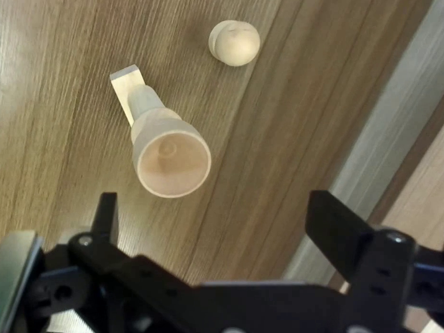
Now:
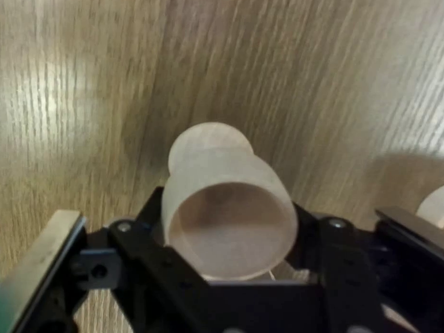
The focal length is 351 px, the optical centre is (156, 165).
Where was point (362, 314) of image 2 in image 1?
on the gripper
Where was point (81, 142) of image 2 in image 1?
out of view
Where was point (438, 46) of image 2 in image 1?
out of view
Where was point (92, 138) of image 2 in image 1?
out of view
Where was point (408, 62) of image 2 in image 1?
out of view
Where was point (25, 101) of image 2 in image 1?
out of view
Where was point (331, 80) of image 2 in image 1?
out of view
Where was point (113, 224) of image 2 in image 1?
on the gripper
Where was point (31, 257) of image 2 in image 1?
on the gripper
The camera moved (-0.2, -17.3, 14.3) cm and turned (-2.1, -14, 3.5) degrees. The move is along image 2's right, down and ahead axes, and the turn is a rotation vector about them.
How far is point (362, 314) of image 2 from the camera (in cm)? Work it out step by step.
Same point in image 1: it moves with the camera, so can't triangulate
Depth ≈ 7.3 cm
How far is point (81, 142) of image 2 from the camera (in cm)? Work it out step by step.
Same point in image 1: out of view, so can't triangulate
Depth ≈ 18.1 cm
